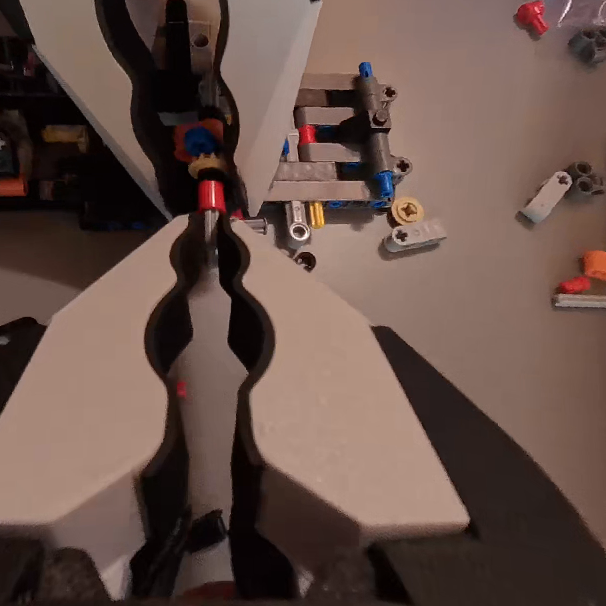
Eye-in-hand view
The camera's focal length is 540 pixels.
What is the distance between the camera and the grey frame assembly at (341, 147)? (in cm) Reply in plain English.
Maybe 20.3 cm.

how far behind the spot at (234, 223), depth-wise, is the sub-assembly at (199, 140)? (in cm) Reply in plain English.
2.4 cm, approximately.

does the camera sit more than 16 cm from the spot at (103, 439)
no

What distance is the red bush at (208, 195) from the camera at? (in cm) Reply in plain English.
Looks like 14.4 cm.

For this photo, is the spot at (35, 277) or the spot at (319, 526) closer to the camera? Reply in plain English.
The closer one is the spot at (319, 526).

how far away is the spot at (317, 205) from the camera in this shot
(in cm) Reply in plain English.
Somewhere near 19.7 cm.

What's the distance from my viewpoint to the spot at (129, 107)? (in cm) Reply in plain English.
About 12.9 cm from the camera.

